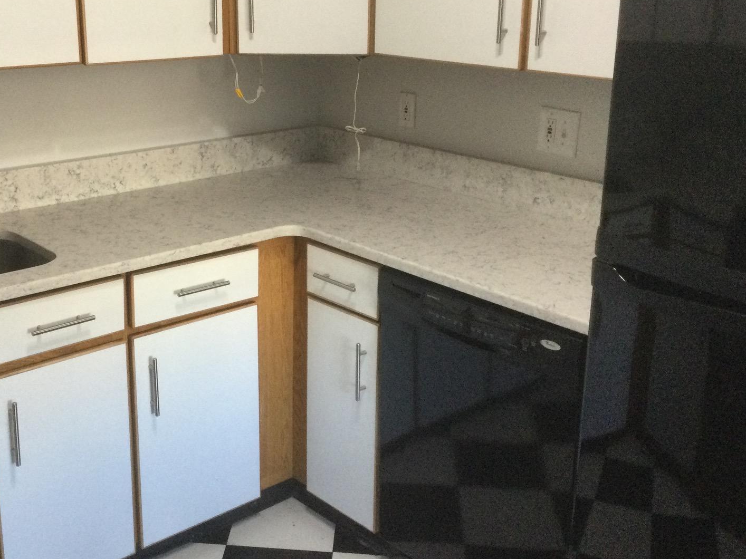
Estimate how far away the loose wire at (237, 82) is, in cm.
293.0
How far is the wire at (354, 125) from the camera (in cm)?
286.7
